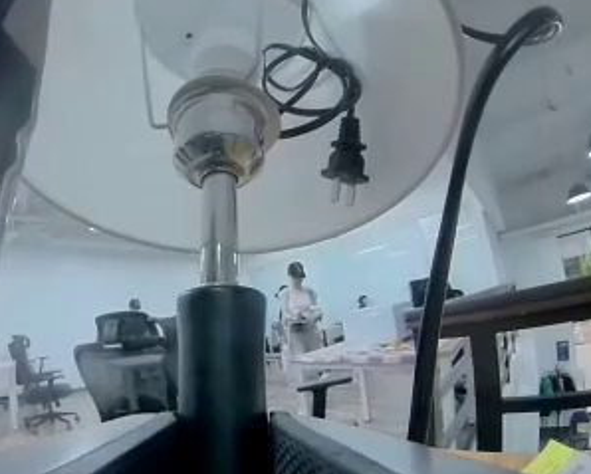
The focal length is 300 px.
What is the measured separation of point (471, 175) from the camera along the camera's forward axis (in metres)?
3.335

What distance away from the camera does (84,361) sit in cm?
104.9

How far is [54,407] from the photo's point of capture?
264.7 centimetres

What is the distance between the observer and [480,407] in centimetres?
60.4

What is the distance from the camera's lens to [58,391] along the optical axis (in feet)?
8.235

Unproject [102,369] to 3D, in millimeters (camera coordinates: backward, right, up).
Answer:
(-1062, -838, -588)

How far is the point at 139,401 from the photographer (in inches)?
42.10

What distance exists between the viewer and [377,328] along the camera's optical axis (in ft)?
6.150

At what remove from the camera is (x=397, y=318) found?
184.0cm

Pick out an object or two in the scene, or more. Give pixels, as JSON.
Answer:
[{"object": "black stem", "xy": [221, 355]}]

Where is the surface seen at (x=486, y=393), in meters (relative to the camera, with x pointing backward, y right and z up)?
(-0.602, 0.451, -0.335)
